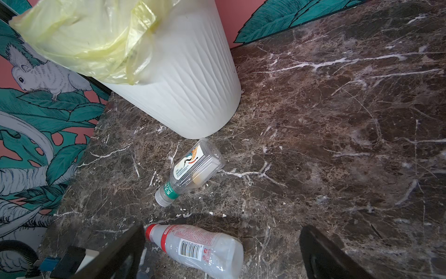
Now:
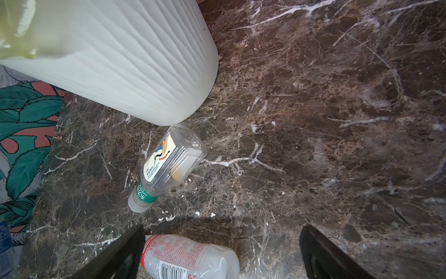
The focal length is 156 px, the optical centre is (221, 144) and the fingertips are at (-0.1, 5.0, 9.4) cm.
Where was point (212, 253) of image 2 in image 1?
[224, 236]
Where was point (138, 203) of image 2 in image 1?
[164, 197]
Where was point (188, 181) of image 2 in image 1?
[206, 186]
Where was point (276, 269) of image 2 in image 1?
[273, 266]
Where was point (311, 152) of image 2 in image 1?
[309, 173]
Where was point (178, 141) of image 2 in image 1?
[205, 150]
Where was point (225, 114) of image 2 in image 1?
[242, 135]
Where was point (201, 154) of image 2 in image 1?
[219, 165]
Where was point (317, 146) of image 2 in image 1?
[314, 169]
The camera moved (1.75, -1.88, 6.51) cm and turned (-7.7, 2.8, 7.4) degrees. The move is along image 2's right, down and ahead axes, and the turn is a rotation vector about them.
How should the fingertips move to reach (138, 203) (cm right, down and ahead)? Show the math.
In image 1: (164, 197)
Lens distortion: small
With the camera's turn undone = (164, 197) rotated by (7.7, -2.8, -7.4) degrees = (163, 182)
Parallax in x = 163 - 138 = 25 px
Pixels from centre = 163 - 221 = -58 px
Depth = (focal length × move right - pixels from centre × move ahead) / parallax = (156 × 1.75 - (-58) × 6.51) / 25 = (273 - (-377.58)) / 25 = 650.58 / 25 = 26.0 cm
Right of the camera ≈ -13.7 cm
Down from the camera ≈ 9.1 cm
Offset = (right, down, depth) - fingertips = (-13.7, 9.1, 26.0) - (-0.1, 5.0, 9.4) = (-13.6, 4.1, 16.6) cm
If I closed now, would that point be between the fingertips? no
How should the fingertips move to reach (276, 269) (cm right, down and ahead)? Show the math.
In image 1: (273, 266)
Lens distortion: small
With the camera's turn undone = (273, 266) rotated by (7.7, -2.8, -7.4) degrees = (273, 228)
Parallax in y = 228 - 269 = -41 px
Pixels from centre = 228 - 144 = 84 px
Depth = (focal length × move down - pixels from centre × move ahead) / parallax = (156 × (-1.88) - 84 × 6.51) / (-41) = (-293.28 - 546.84) / (-41) = -840.12 / (-41) = 20.5 cm
Right of the camera ≈ 7.2 cm
Down from the camera ≈ 15.4 cm
Offset = (right, down, depth) - fingertips = (7.2, 15.4, 20.5) - (-0.1, 5.0, 9.4) = (7.3, 10.4, 11.1) cm
If I closed now, would that point be between the fingertips? no
